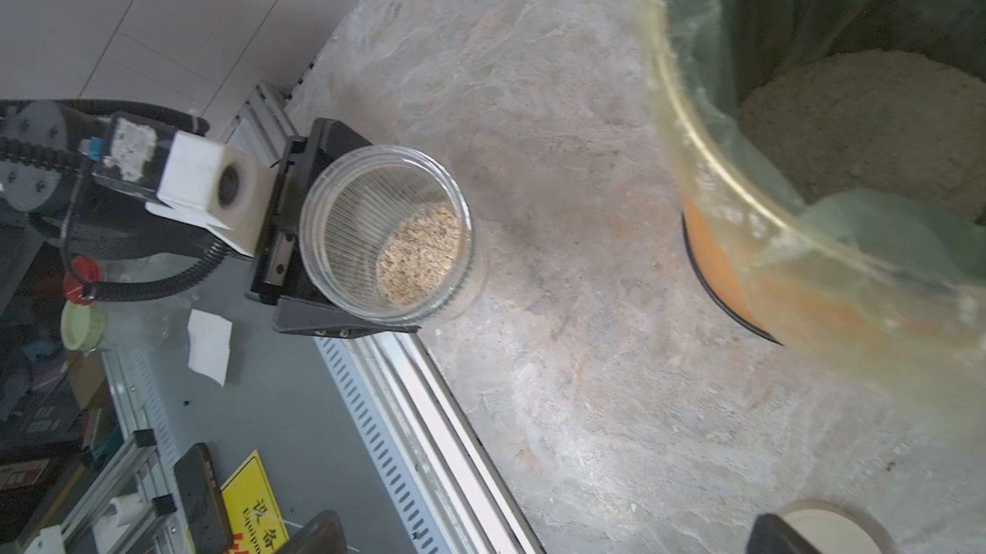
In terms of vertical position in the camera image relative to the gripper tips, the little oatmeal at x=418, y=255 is further up.
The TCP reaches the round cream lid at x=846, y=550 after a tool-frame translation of 9 inches right, 9 inches down and 5 inches forward.
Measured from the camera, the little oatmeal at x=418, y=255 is 10 inches away.
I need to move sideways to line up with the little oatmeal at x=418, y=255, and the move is 3 inches left.
